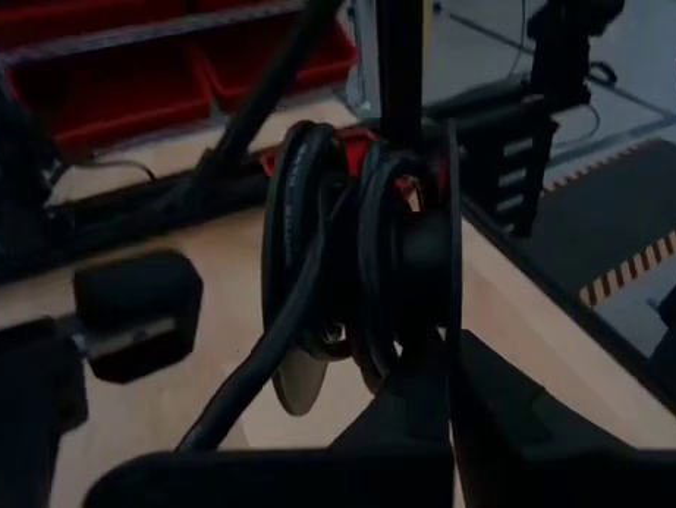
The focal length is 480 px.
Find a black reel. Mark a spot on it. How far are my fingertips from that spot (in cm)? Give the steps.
Where the fingertips would meet: at (450, 351), depth ≈ 11.0 cm
Black reel: at (389, 292), depth ≈ 10.6 cm
Ahead = object depth − fingertip depth = 10.6 − 11.0 = -0.4 cm
Right of the fingertips ≈ -1.4 cm
Down from the fingertips ≈ -1.4 cm
Distance = √(ahead² + right² + down²) = √((-0.4)² + (-1.4)² + (-1.4)²) = 2.0 cm
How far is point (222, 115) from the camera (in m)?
1.67
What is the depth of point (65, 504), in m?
0.27
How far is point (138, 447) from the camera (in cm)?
29.6
